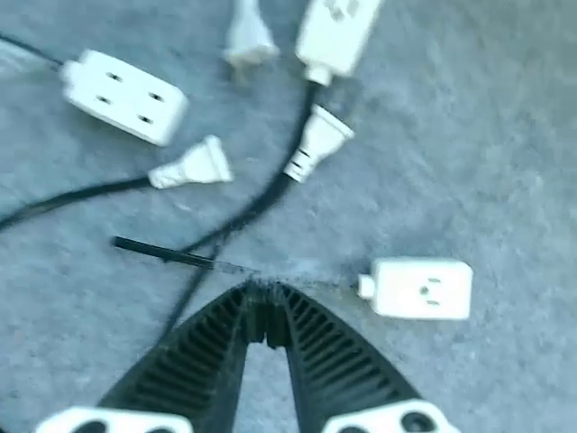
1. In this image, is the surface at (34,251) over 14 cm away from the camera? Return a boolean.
true
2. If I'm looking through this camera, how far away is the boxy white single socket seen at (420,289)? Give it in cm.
21.0
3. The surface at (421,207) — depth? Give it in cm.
22.9
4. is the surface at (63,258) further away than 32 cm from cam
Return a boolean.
false
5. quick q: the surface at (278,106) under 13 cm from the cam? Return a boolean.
false
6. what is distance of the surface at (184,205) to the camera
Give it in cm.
21.8
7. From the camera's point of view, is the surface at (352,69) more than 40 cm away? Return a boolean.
false
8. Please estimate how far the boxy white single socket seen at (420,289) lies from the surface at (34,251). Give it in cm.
20.1
